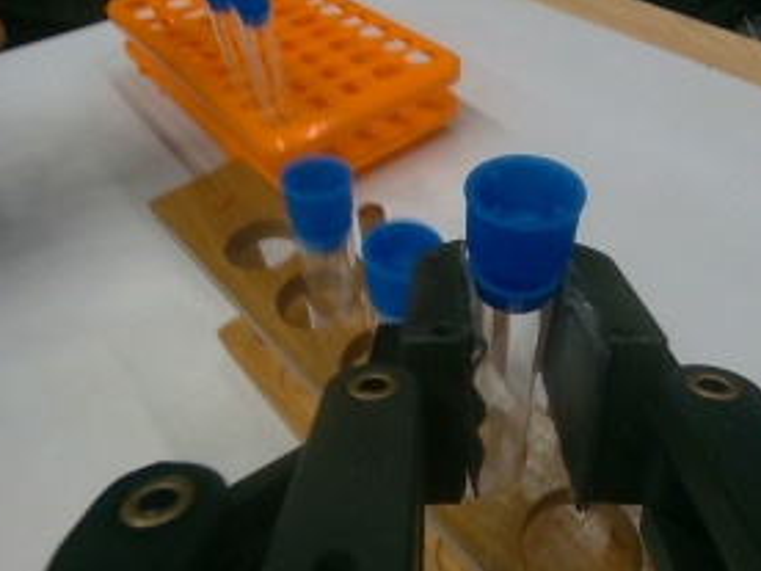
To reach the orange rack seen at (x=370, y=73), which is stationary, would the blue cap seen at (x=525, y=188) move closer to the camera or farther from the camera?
farther
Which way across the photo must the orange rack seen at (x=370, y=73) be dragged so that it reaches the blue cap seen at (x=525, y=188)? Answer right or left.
right
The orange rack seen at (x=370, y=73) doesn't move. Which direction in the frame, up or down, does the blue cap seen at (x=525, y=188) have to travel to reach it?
up
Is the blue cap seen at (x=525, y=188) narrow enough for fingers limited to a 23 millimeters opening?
Yes
